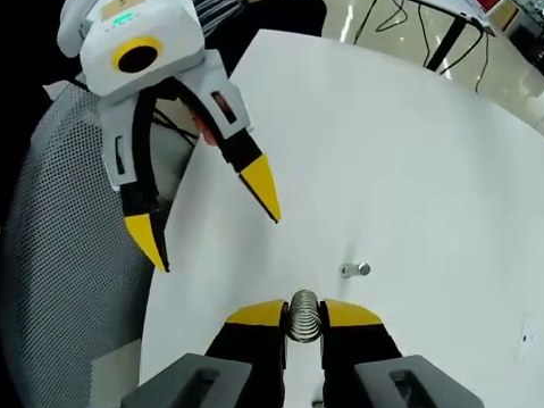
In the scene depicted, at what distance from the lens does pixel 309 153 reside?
0.29 metres

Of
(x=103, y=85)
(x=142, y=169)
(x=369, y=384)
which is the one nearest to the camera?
(x=369, y=384)

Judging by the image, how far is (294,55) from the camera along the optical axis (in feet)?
1.15

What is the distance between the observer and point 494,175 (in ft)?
0.90

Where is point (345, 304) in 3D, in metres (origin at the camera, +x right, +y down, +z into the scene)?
(0.033, 0.046, 0.099)

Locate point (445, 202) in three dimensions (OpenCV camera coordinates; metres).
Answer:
(0.234, 0.000, 0.265)

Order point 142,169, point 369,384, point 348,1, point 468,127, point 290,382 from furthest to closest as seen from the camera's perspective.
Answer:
point 348,1
point 468,127
point 290,382
point 142,169
point 369,384

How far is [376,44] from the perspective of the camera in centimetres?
136.9

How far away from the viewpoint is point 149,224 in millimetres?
152

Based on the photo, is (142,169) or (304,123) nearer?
(142,169)

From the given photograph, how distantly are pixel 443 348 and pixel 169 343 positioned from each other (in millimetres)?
332

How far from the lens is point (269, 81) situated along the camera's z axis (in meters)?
0.33

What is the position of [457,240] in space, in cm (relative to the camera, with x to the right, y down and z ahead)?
(24.4, 5.1, 24.8)

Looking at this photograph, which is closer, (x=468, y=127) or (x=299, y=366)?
(x=299, y=366)

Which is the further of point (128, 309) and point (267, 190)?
point (128, 309)

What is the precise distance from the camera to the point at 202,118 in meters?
0.16

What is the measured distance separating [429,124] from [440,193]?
0.392 feet

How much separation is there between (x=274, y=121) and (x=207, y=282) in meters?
0.22

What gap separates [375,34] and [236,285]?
201.0 centimetres

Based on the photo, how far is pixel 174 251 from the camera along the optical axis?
0.26 metres

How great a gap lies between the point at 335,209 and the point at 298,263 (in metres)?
0.07

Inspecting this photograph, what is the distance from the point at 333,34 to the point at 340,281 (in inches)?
71.32

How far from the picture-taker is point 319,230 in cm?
26.1
